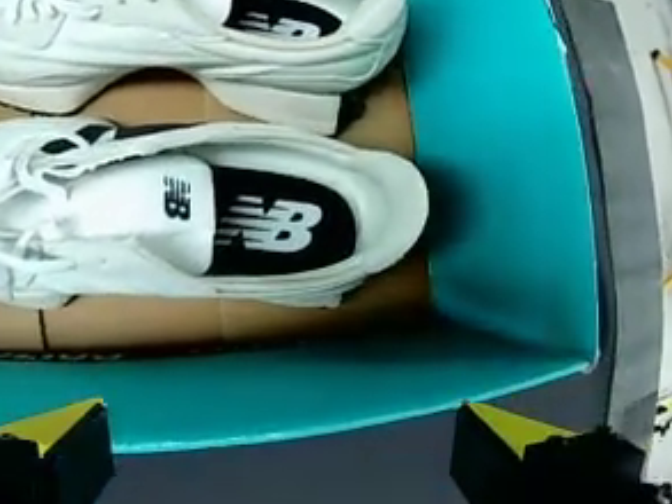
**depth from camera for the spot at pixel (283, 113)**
27.7 centimetres

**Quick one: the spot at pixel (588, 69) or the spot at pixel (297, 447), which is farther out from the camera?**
The spot at pixel (588, 69)

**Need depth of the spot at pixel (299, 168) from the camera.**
24.8 centimetres

